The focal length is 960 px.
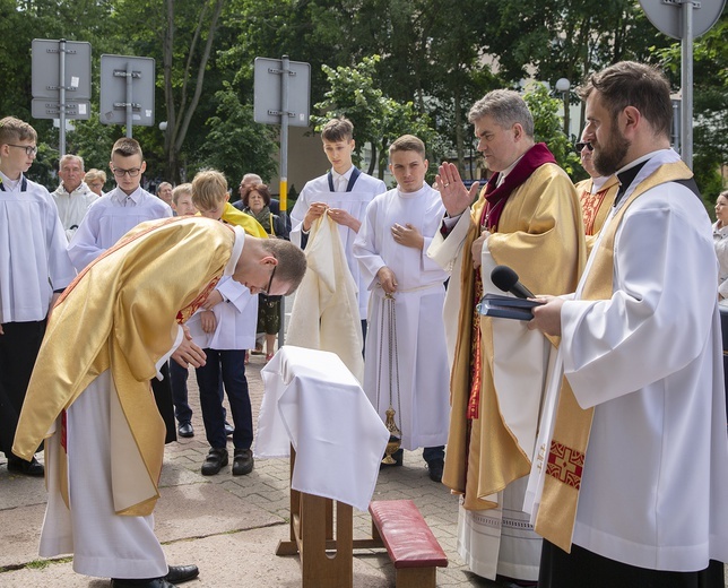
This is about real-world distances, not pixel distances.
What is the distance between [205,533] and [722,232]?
759 centimetres

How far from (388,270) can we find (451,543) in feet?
6.84

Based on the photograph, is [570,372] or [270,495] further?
[270,495]

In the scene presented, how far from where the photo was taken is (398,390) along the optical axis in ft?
21.5

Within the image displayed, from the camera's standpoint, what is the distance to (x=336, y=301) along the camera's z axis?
710 cm

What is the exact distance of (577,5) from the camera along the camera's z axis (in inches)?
1172

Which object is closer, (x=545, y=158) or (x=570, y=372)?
(x=570, y=372)

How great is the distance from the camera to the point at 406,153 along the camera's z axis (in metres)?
6.42

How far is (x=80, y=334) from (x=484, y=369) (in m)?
1.81

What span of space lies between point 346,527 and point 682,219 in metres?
2.08

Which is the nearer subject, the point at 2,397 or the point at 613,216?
the point at 613,216

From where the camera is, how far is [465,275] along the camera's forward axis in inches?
191

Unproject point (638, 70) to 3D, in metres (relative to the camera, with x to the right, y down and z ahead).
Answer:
(0.85, -0.69, 2.95)

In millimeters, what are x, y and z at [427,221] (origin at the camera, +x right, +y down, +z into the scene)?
(434, -495, 6508)

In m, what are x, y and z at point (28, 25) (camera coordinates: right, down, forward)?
(-10.58, -8.47, 30.23)

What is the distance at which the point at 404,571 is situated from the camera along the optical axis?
4.05 metres

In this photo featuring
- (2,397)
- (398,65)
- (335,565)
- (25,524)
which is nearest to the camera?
(335,565)

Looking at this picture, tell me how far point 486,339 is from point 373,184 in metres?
3.37

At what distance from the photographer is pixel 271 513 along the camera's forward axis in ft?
17.5

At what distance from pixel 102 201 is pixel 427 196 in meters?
2.38

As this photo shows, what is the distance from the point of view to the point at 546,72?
32094 millimetres

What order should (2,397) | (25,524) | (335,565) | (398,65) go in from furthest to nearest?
(398,65) > (2,397) > (25,524) > (335,565)

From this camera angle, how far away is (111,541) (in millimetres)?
3887
